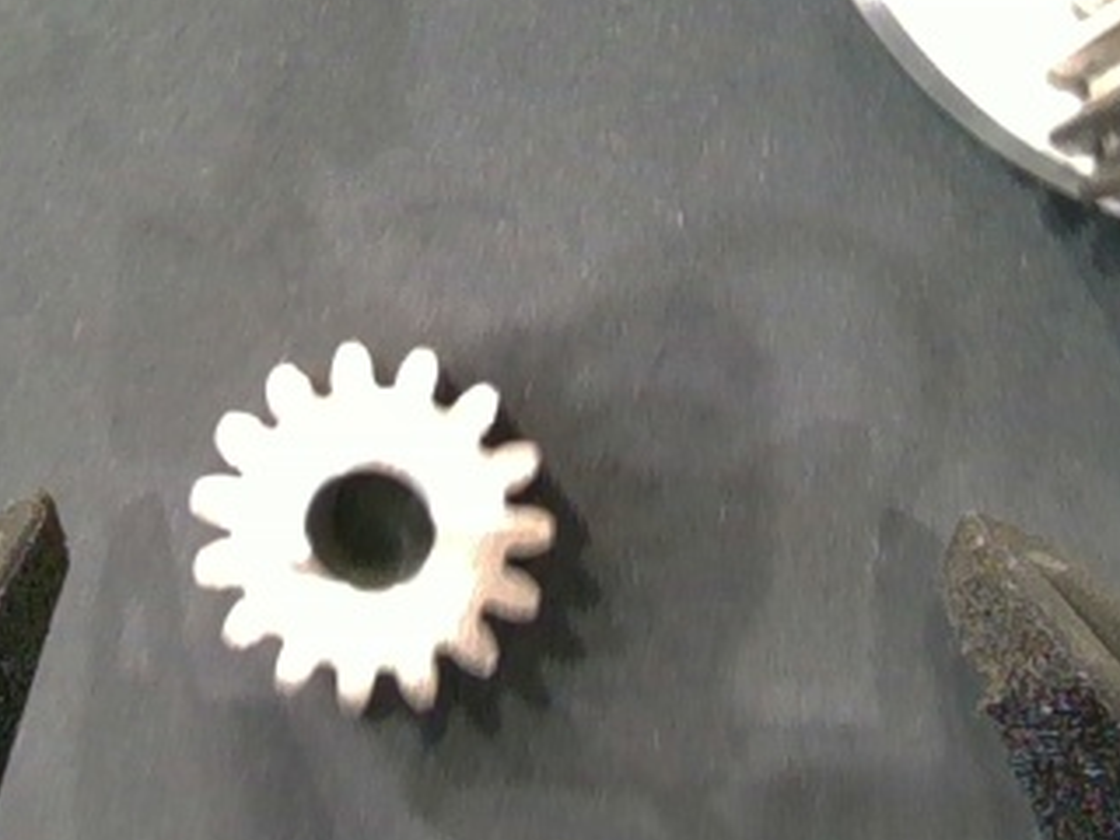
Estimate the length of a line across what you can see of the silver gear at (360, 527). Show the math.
True size ≈ 3.8 cm
Endpoints: (227, 534), (552, 518)
Size in pixels = √((552 - 227)² + (534 - 518)²) = 325 px
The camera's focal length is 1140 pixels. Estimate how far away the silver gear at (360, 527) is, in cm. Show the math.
Depth = focal length × true size / size in pixels = 1140 × 3.8 / 325 = 13.3 cm
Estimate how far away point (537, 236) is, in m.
0.150
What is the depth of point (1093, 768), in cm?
9.4
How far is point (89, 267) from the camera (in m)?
0.154
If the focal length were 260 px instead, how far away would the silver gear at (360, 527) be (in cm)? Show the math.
Depth = focal length × true size / size in pixels = 260 × 3.8 / 325 = 3.0 cm
